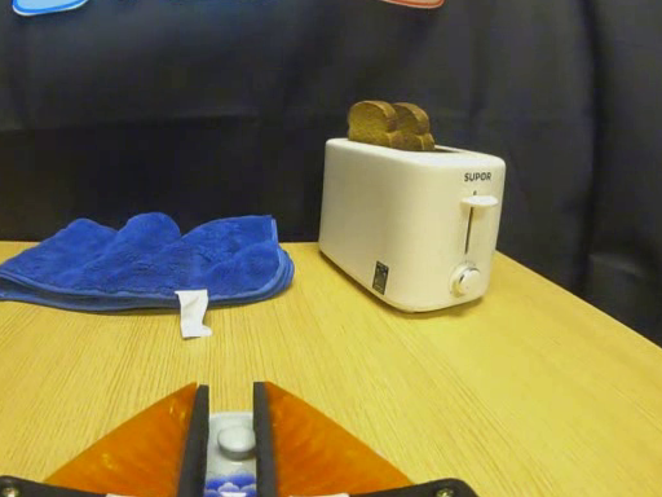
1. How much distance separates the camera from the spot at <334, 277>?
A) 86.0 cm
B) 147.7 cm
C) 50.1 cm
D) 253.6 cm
C
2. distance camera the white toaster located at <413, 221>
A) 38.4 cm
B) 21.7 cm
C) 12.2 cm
A
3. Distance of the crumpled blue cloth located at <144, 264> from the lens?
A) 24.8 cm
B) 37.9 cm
B
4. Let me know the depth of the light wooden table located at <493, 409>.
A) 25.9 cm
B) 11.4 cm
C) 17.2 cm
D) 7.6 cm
A
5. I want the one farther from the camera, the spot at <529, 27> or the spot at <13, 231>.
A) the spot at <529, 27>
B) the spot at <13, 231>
A
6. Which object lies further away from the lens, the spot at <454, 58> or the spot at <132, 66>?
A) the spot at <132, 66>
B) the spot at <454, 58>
B
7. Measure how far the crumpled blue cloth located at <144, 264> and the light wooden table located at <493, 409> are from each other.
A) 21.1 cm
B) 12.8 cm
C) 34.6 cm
C
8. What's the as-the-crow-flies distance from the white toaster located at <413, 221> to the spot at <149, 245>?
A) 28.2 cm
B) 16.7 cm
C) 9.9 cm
A
